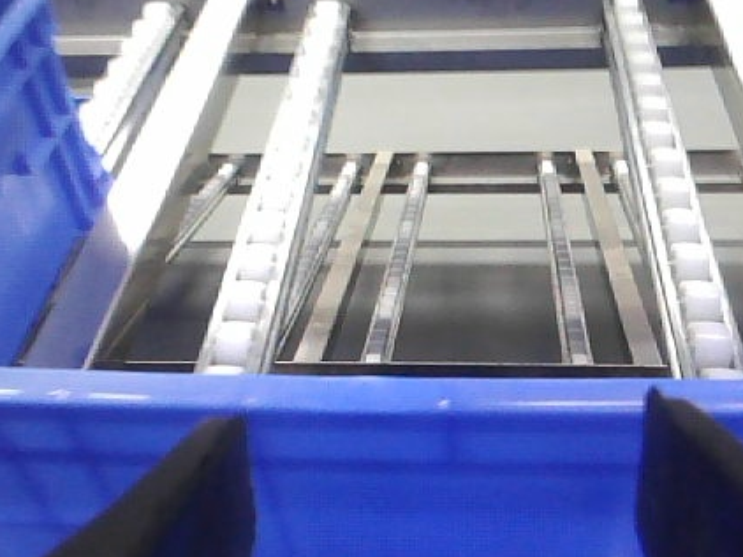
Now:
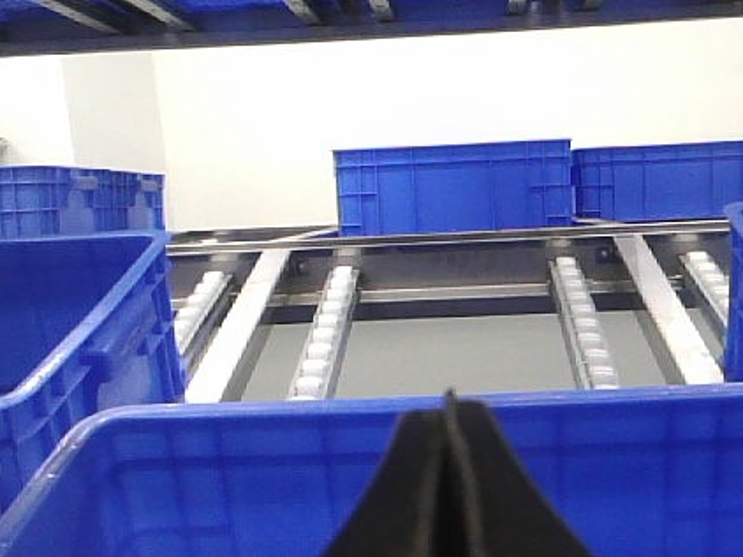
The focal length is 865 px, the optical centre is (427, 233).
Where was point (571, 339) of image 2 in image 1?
[629, 120]
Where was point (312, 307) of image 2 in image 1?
[288, 57]
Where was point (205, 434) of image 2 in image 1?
[49, 423]
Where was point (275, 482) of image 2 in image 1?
hidden
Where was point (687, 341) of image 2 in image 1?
out of view
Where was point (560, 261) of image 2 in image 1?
[619, 1]
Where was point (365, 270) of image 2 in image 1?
[358, 6]
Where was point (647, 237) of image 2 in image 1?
out of view
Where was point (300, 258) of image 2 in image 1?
out of view
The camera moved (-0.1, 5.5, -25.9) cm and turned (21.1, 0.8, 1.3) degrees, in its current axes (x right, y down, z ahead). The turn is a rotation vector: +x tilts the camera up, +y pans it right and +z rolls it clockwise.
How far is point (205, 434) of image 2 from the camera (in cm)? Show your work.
Same point in image 1: (49, 423)
Lens distortion: small
With the camera's turn undone = (49, 423) rotated by (-21.1, -0.8, -1.3) degrees = (-24, 819)
Parallax in y = 819 - 434 = 385 px
Pixels from centre = 819 - 233 = 586 px
Depth = (focal length * move down - pixels from centre * move ahead) / parallax = (865 * 5.5 - 586 * (-25.9)) / 385 = (4757.5 - (-15177.4)) / 385 = 19934.9 / 385 = 51.8 cm
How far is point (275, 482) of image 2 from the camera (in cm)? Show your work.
Same point in image 1: hidden, so can't triangulate
Depth ≈ 52.7 cm
